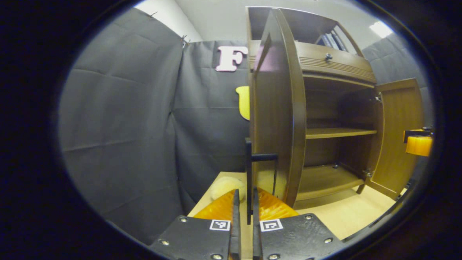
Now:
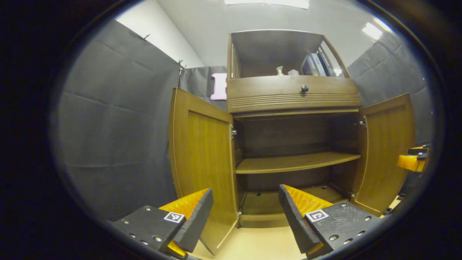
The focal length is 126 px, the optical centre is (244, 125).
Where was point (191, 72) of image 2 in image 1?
[195, 45]
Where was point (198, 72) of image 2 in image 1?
[203, 46]
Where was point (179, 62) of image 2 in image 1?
[183, 37]
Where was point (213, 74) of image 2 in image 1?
[219, 47]
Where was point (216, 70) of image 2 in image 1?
[222, 43]
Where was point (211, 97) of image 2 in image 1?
[217, 68]
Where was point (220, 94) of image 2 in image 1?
[226, 66]
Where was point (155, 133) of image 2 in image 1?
[155, 105]
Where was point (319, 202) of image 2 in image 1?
on the gripper
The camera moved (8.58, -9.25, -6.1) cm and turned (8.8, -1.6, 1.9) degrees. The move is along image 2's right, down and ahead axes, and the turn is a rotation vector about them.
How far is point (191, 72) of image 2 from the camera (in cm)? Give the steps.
Match in image 1: (195, 45)
Lens distortion: too large to triangulate
Depth ≈ 124.3 cm
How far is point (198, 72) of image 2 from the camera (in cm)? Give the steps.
Match in image 1: (203, 46)
Lens distortion: too large to triangulate
Depth ≈ 124.7 cm
